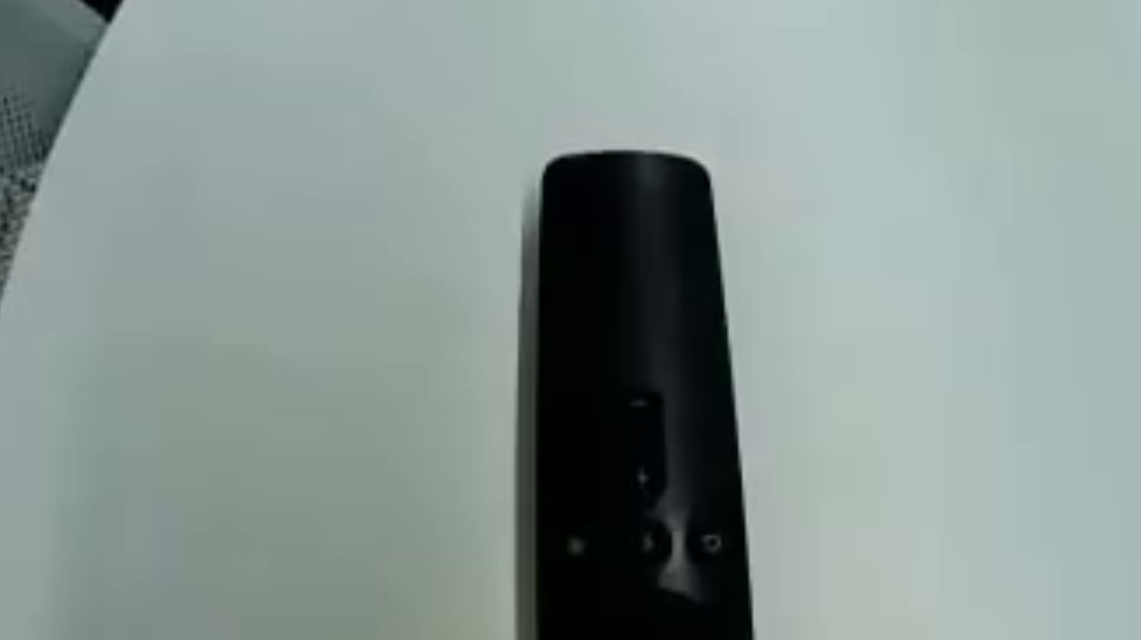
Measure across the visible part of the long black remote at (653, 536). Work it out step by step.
Real size ≈ 3.5 cm
Endpoints: (537, 543), (743, 532)
Size in the image = √((743 - 537)² + (543 - 532)²) = 206 px
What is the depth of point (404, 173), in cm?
16.7
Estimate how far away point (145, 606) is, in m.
0.13
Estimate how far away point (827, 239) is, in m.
0.16
